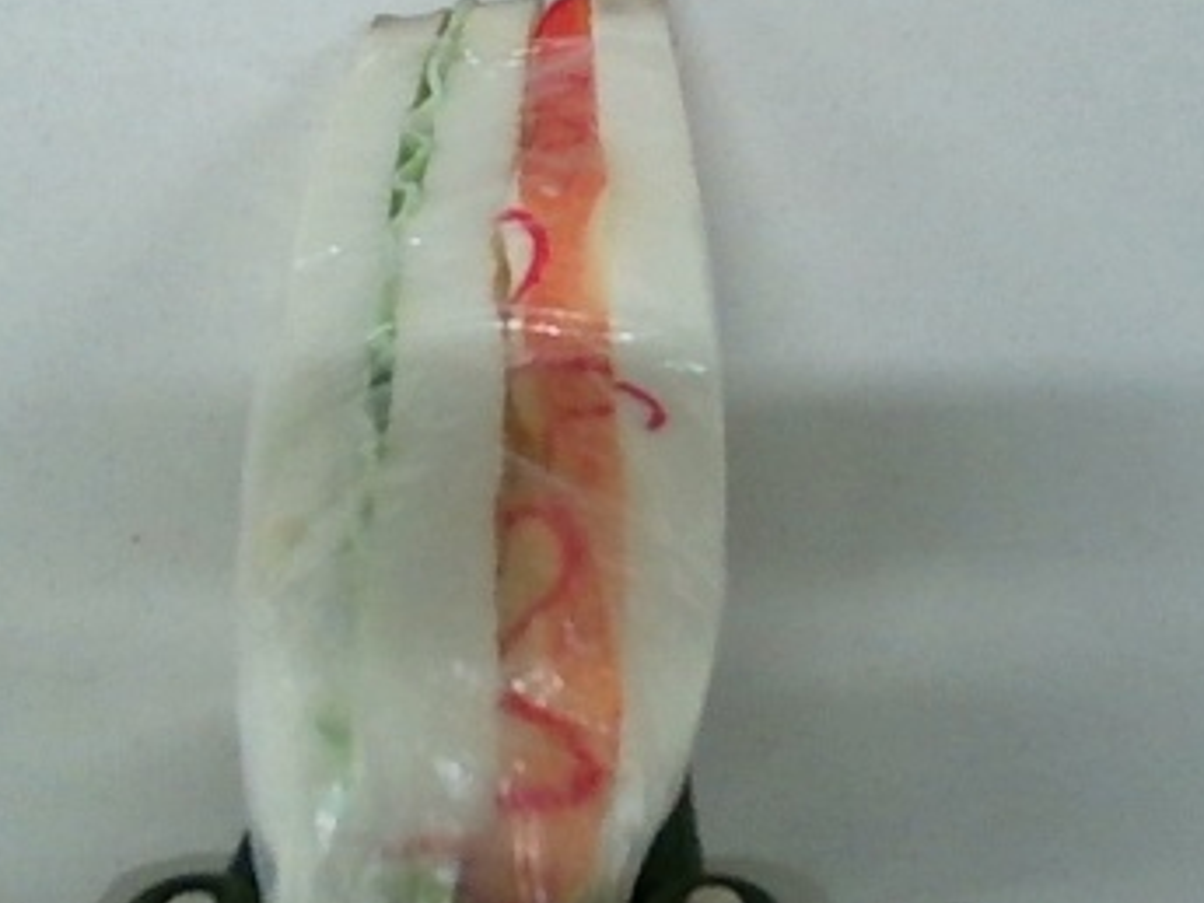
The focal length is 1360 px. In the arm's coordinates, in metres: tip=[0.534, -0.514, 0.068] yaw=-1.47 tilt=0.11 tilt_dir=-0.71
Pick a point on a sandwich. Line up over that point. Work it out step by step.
Sandwich: pixel (484, 519)
Where the gripper would land: (496, 795)
Gap right in the image ≈ -0.001 m
Gap up in the image ≈ 0.041 m
Image right, in the arm's axes = (cos(yaw), sin(yaw)) = (cos(-1.47), sin(-1.47)) = (0.101, -0.995)
Image up, in the arm's axes = (-sin(yaw), cos(yaw)) = (0.995, 0.101)
Move = gap right × image right + gap up × image up = -0.001 × (0.101, -0.995) + 0.041 × (0.995, 0.101) = (0.041, 0.005) m
Target = tip + move = (0.534, -0.514) + (0.041, 0.005) = (0.575, -0.509) m
Length of the move = √(0.041² + 0.005²) = 0.041 m
Lined up to begin with (within 0.02 m)? 0.041 ≥ 0.02, so no
